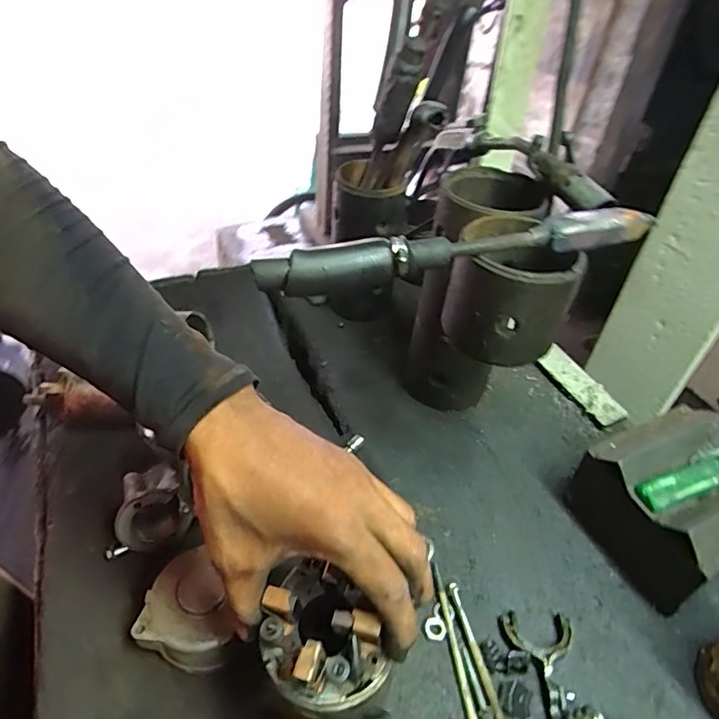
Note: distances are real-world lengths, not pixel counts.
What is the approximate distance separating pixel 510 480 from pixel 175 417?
0.339 m

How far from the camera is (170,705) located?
14.19 inches

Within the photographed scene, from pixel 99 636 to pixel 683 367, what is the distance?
64.6cm

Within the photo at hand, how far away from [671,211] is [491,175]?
27.7 cm

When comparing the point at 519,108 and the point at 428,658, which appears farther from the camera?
the point at 519,108

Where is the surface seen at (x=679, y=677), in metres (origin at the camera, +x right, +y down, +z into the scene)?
(0.231, 0.230, 0.384)

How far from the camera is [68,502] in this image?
0.470 meters

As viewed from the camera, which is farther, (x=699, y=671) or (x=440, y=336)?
(x=440, y=336)

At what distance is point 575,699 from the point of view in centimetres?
36.2

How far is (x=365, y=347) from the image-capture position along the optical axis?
0.618 m

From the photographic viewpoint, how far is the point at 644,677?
0.382 m

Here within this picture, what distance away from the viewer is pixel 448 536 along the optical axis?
454 millimetres

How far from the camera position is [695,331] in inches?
23.92

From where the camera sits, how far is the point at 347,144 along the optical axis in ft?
8.551

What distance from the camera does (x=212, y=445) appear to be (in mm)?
271

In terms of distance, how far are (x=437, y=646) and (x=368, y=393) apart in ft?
0.859

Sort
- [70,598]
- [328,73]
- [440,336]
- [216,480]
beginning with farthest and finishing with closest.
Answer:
[328,73] → [440,336] → [70,598] → [216,480]

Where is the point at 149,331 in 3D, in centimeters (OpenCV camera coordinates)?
(-11.4, -1.5, 28.8)

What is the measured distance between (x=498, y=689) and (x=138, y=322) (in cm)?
33.8

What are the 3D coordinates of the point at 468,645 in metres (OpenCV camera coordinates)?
(0.079, 0.207, 0.385)

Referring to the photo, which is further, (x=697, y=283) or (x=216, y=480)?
(x=697, y=283)

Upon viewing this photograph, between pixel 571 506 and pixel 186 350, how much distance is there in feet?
1.221

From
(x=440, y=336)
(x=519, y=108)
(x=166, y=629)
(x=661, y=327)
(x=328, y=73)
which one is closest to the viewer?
(x=166, y=629)
